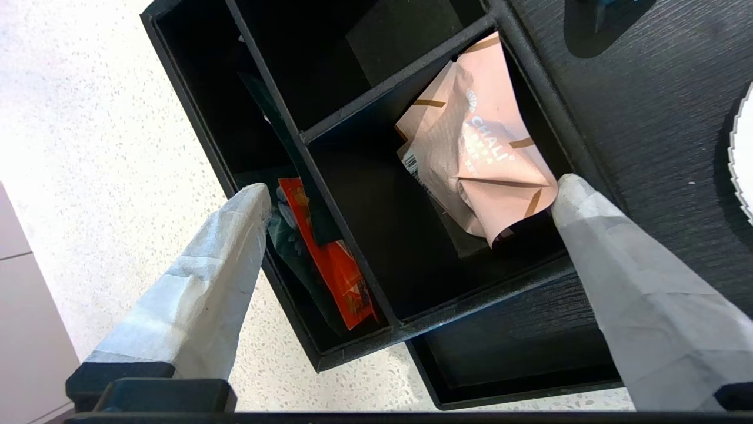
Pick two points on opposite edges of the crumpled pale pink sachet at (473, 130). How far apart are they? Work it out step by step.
Actual size ≈ 5.7 cm
Opposite edges: (440, 84), (534, 214)
Size in the image = sqrt((534 - 440)^2 + (214 - 84)^2) = 160 px
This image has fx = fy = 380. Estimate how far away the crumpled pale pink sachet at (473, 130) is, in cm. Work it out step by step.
Depth = focal length * actual size / size in the image = 380 * 5.7 / 160 = 13.5 cm
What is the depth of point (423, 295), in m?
0.158
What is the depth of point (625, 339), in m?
0.088
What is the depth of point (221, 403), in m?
0.067
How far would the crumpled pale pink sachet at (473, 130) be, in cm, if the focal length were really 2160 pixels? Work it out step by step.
Depth = focal length * actual size / size in the image = 2160 * 5.7 / 160 = 77.0 cm
